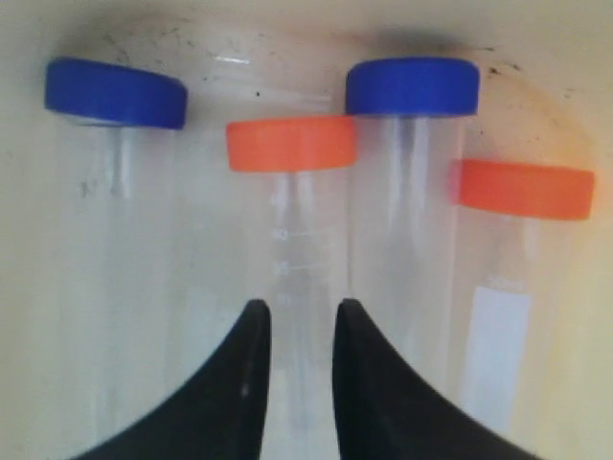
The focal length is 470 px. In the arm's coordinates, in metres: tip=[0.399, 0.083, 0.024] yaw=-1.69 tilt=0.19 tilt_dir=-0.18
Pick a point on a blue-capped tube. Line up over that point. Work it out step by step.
Blue-capped tube: at (411, 85)
Going straight down, the gripper lands at: (300, 296)
Error right in the image: about 0.025 m
Error up in the image: about 0.062 m
Image right, in the arm's axes = (cos(yaw), sin(yaw)) = (cos(-1.69), sin(-1.69)) = (-0.119, -0.993)
Image up, in the arm's axes = (-sin(yaw), cos(yaw)) = (0.993, -0.119)
Move = error right * image right + error up * image up = 0.025 * (-0.119, -0.993) + 0.062 * (0.993, -0.119) = (0.059, -0.032) m
New position = tip + move = (0.399, 0.083) + (0.059, -0.032) = (0.458, 0.051) m
Distance to move = sqrt(0.059^2 + (-0.032)^2) = 0.067 m
Lined up to begin with (within 0.02 m)? 0.067 >= 0.02, so no
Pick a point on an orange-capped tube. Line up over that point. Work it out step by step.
Orange-capped tube: at (292, 145)
Going straight down, the gripper lands at: (300, 296)
Error right in the image: about -0.003 m
Error up in the image: about 0.048 m
Image right, in the arm's axes = (cos(yaw), sin(yaw)) = (cos(-1.69), sin(-1.69)) = (-0.119, -0.993)
Image up, in the arm's axes = (-sin(yaw), cos(yaw)) = (0.993, -0.119)
Move = error right * image right + error up * image up = -0.003 * (-0.119, -0.993) + 0.048 * (0.993, -0.119) = (0.048, -0.003) m
New position = tip + move = (0.399, 0.083) + (0.048, -0.003) = (0.447, 0.080) m
Distance to move = sqrt(0.048^2 + (-0.003)^2) = 0.048 m
Lined up to begin with (within 0.02 m)? 0.048 >= 0.02, so no
